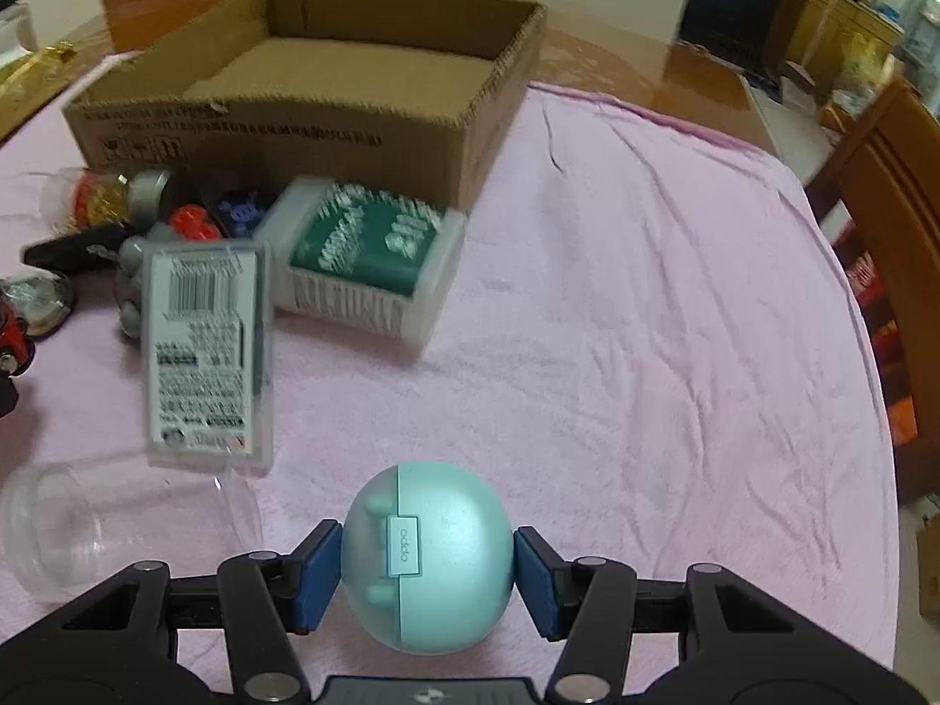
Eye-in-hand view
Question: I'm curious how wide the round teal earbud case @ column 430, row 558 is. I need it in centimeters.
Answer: 4.7

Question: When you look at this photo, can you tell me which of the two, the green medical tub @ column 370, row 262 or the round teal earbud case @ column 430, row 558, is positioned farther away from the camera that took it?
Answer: green medical tub

